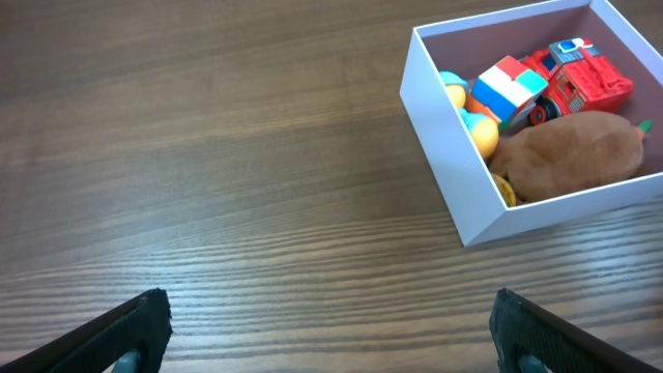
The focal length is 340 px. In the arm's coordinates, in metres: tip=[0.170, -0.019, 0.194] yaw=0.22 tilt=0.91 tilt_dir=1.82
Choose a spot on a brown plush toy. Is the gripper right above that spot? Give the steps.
Brown plush toy: at (572, 154)
Going straight down, the gripper lands at: (341, 335)
Gap right in the image ≈ 0.194 m
Gap up in the image ≈ 0.135 m
Image right, in the arm's axes = (cos(yaw), sin(yaw)) = (cos(0.22), sin(0.22)) = (0.976, 0.218)
Image up, in the arm's axes = (-sin(yaw), cos(yaw)) = (-0.218, 0.976)
Move = gap right * image right + gap up * image up = 0.194 * (0.976, 0.218) + 0.135 * (-0.218, 0.976) = (0.160, 0.174) m
Goal = tip + move = (0.170, -0.019) + (0.160, 0.174) = (0.330, 0.155) m
Distance to move = sqrt(0.160^2 + 0.174^2) = 0.236 m
Lined up (within 0.02 m)? 0.236 >= 0.02, so no
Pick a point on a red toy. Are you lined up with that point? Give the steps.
Red toy: at (587, 84)
Going straight down, the gripper lands at: (341, 335)
Gap right in the image ≈ 0.227 m
Gap up in the image ≈ 0.205 m
Image right, in the arm's axes = (cos(yaw), sin(yaw)) = (cos(0.22), sin(0.22)) = (0.976, 0.218)
Image up, in the arm's axes = (-sin(yaw), cos(yaw)) = (-0.218, 0.976)
Move = gap right * image right + gap up * image up = 0.227 * (0.976, 0.218) + 0.205 * (-0.218, 0.976) = (0.177, 0.250) m
Goal = tip + move = (0.170, -0.019) + (0.177, 0.250) = (0.347, 0.231) m
Distance to move = sqrt(0.177^2 + 0.250^2) = 0.306 m
Lined up (within 0.02 m)? 0.306 >= 0.02, so no
